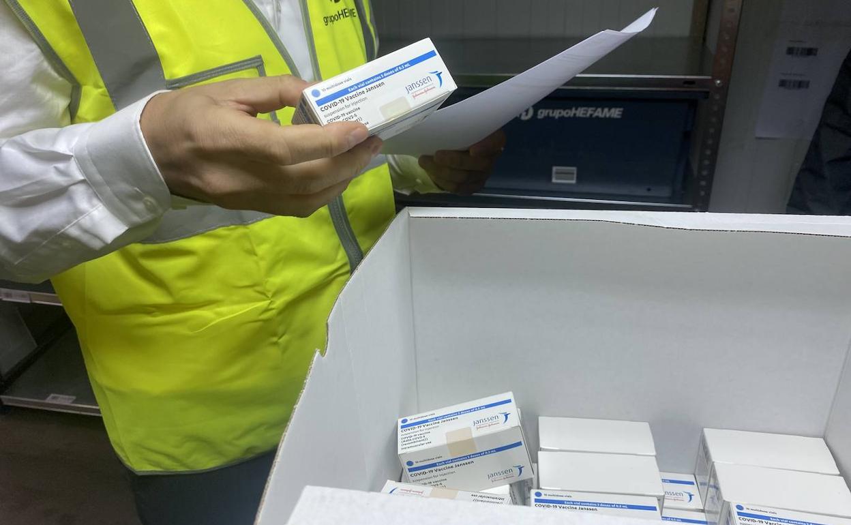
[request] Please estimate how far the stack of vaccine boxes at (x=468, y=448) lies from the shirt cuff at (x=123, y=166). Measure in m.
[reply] 0.359
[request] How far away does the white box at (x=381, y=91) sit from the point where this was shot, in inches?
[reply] 19.9
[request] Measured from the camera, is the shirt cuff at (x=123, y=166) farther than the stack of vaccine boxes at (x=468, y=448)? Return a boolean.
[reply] False
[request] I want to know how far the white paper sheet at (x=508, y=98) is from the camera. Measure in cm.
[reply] 60.3
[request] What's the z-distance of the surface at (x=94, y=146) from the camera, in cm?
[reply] 54.1
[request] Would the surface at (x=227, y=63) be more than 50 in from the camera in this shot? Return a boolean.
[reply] False
